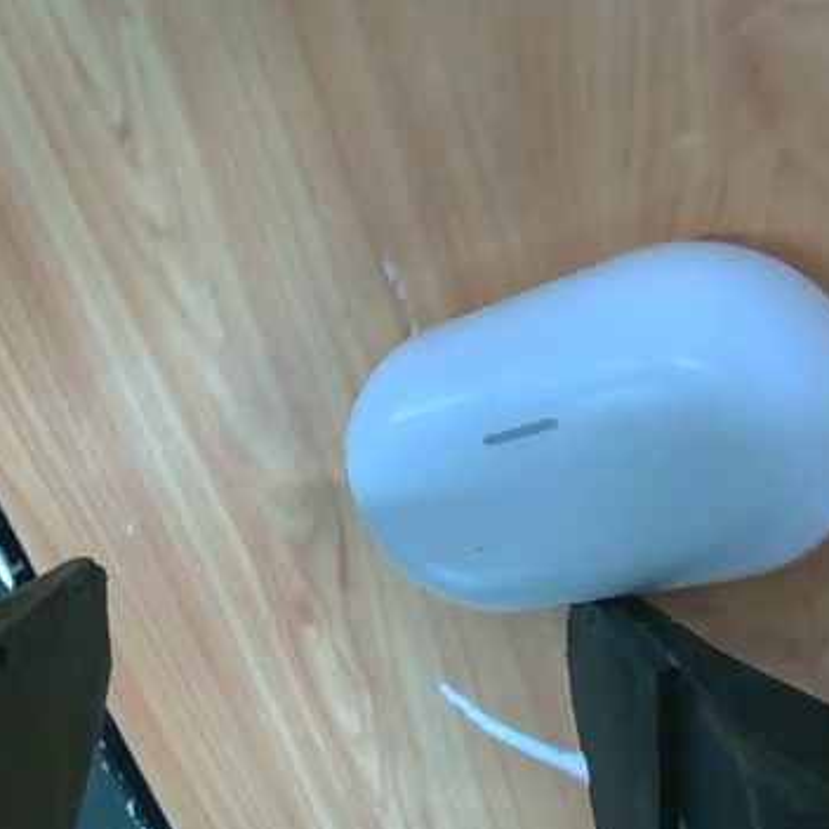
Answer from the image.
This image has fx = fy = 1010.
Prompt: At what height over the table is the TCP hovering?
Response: The fingertips are 1.9 centimeters off the table.

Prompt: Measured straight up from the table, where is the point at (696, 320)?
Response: Measured up from the table, the point at (696, 320) is at 1.7 centimeters.

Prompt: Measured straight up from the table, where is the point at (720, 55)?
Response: The point at (720, 55) is 0.0 centimeters above the table.

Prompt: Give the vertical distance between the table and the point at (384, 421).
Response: The point at (384, 421) is 2.1 centimeters above the table.

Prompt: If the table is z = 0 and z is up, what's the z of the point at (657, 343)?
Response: Relative to the table, the height of the point at (657, 343) is 2.0 centimeters.

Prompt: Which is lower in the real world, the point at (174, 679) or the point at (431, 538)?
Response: Of the point at (174, 679) and the point at (431, 538), the point at (174, 679) is lower.

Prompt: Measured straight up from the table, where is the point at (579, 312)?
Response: The point at (579, 312) is 1.6 centimeters above the table.

